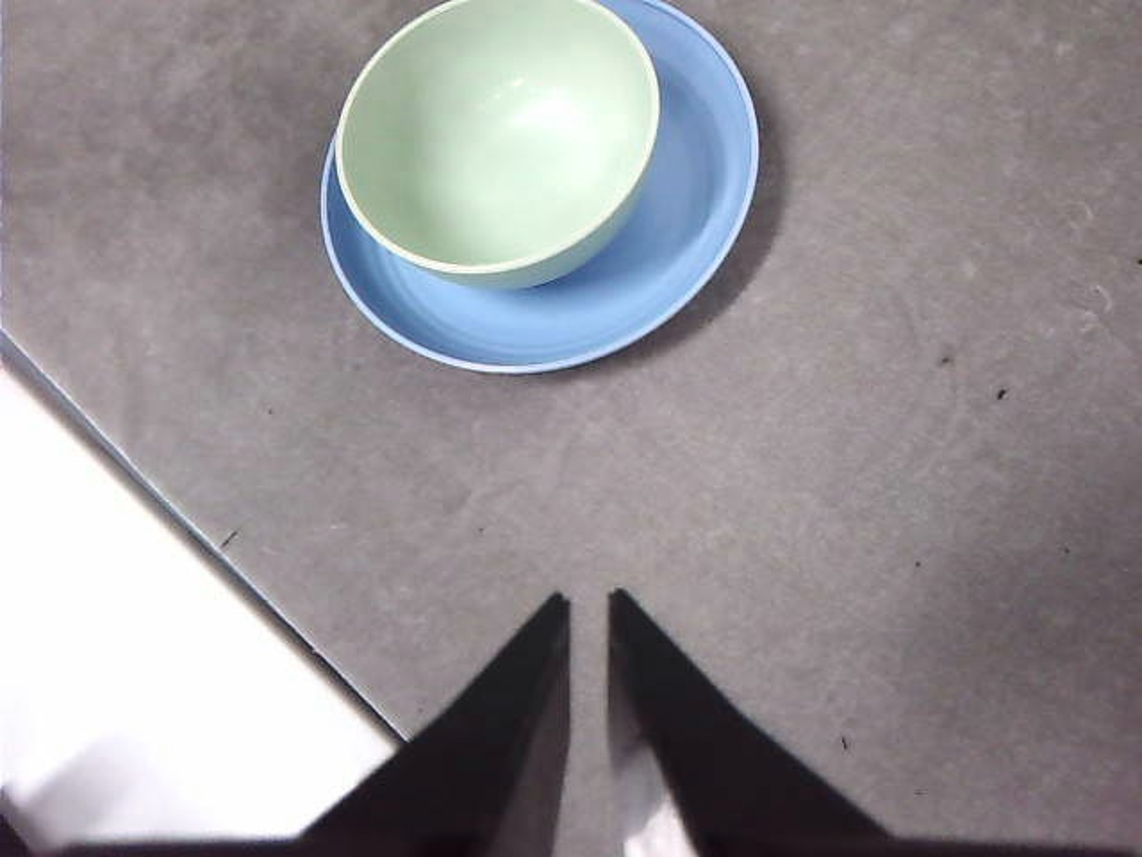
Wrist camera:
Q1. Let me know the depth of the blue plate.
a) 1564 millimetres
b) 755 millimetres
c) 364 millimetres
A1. c) 364 millimetres

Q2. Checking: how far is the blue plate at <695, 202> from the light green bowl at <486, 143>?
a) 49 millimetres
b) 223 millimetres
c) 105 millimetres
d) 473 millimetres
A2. c) 105 millimetres

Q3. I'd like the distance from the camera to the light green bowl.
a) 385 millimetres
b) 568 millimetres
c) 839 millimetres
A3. a) 385 millimetres

